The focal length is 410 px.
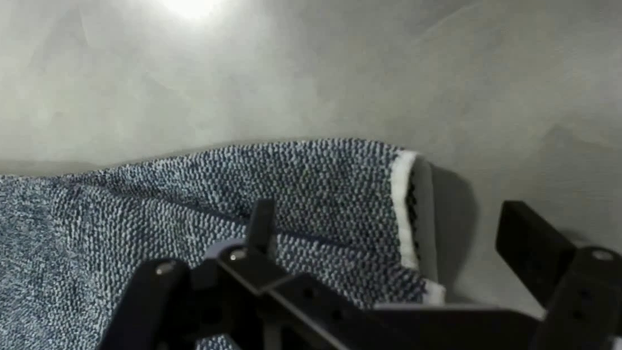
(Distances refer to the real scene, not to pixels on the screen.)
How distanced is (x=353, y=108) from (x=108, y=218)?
14.0 centimetres

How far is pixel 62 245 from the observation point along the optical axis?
0.247 meters

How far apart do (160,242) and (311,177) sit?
0.085 m

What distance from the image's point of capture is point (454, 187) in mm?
184

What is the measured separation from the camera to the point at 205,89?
0.241 m

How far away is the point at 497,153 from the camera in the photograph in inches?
6.97

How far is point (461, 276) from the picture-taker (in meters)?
0.184

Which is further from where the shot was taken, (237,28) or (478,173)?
(237,28)

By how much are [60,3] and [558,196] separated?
1.097ft

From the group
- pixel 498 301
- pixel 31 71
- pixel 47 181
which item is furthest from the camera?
pixel 31 71

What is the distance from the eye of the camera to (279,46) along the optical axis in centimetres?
22.0

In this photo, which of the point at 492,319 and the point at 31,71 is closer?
the point at 492,319

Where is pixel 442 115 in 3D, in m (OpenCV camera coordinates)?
(0.059, -0.027, 0.186)

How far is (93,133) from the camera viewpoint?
0.283m

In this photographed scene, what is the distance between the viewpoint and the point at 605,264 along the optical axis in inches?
4.39

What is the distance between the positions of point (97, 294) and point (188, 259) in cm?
5.2

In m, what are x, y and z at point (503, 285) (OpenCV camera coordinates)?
(0.082, 0.047, 0.177)
